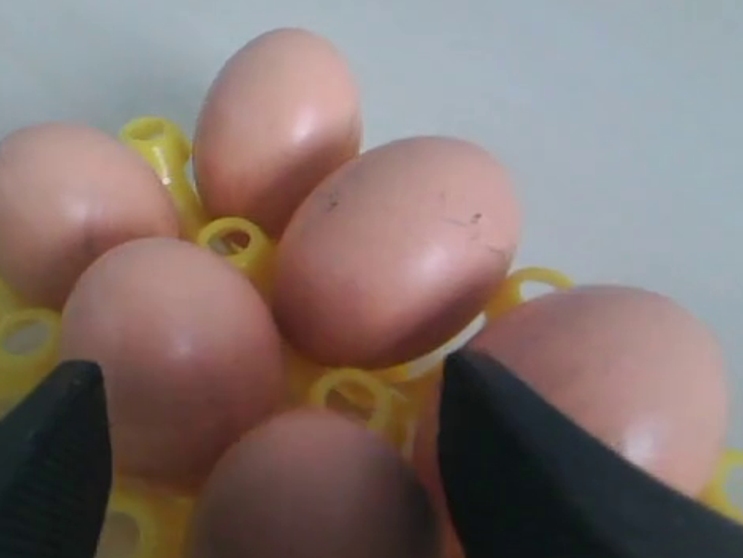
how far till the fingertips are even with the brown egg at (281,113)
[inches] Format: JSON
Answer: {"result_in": 3.1}
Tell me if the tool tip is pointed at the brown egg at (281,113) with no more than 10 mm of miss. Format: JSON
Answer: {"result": false}
